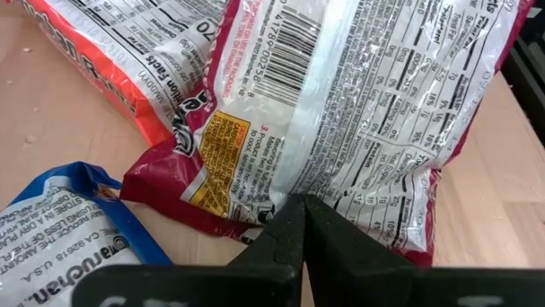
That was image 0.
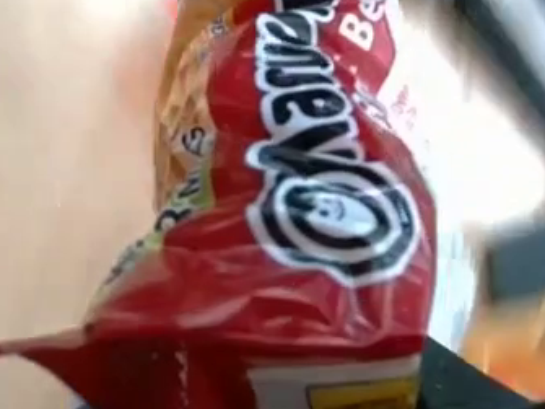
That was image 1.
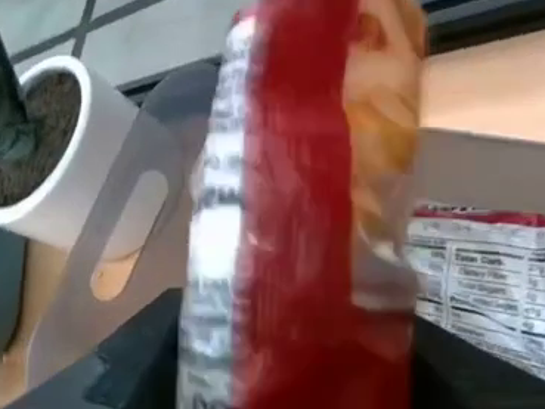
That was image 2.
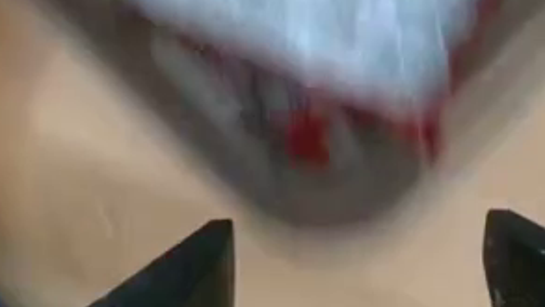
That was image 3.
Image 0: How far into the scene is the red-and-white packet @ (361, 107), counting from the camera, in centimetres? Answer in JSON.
{"answer_cm": 8.4}
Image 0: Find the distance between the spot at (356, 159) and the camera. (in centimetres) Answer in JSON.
{"answer_cm": 9.2}
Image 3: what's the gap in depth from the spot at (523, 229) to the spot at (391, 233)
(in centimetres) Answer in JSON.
{"answer_cm": 13.1}
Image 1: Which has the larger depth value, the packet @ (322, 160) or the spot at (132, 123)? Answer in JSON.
{"answer": "spot at (132, 123)"}
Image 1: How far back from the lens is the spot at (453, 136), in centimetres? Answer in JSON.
{"answer_cm": 43.7}
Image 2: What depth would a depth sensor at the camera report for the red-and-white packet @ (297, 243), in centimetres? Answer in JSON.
{"answer_cm": 6.7}
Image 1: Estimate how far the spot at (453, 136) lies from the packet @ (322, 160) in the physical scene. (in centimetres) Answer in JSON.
{"answer_cm": 39.1}
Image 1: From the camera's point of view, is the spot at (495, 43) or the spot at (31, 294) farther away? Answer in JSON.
{"answer": "spot at (495, 43)"}
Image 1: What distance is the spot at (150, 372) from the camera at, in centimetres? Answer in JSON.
{"answer_cm": 5.9}
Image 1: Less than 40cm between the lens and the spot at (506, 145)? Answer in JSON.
{"answer": false}
